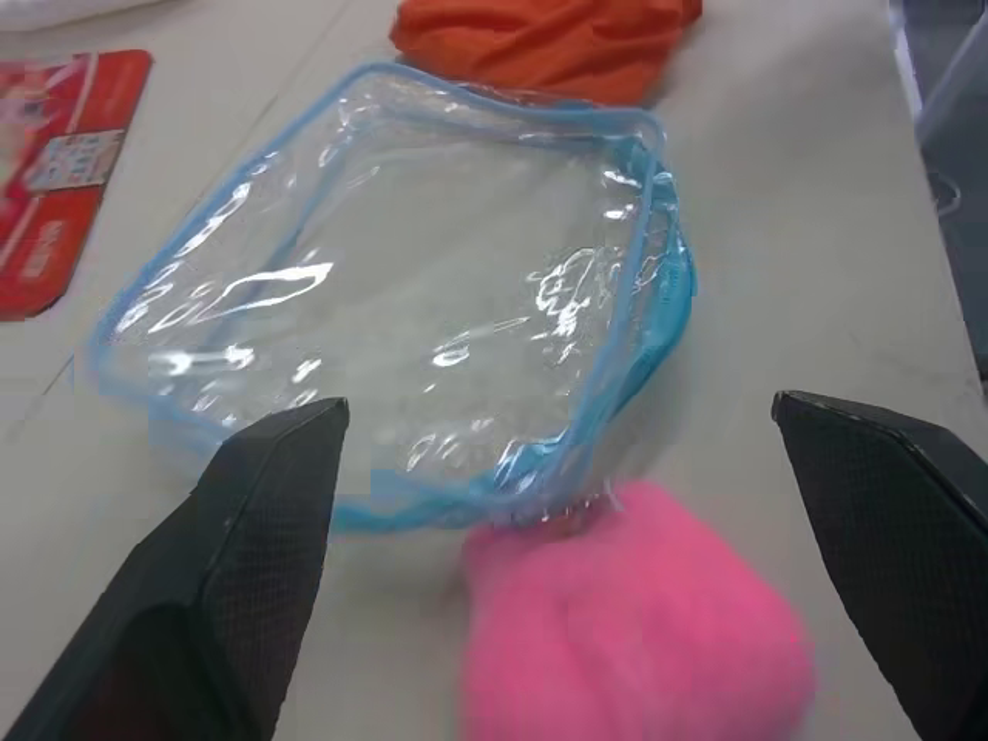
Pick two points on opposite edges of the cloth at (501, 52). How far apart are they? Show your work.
Physical size ≈ 17.3 cm
Endpoints: (403, 52), (670, 52)
Size in pixels = 670 - 403 = 267 px
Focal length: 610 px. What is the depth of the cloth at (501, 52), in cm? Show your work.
Distance = focal length · physical size / size in pixels = 610 · 17.3 / 267 = 39.5 cm
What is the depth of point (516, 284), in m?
0.28
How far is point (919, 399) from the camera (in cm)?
23.1
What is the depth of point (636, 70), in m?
0.36
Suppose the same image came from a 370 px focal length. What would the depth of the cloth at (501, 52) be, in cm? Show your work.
Distance = focal length · physical size / size in pixels = 370 · 17.3 / 267 = 24.0 cm
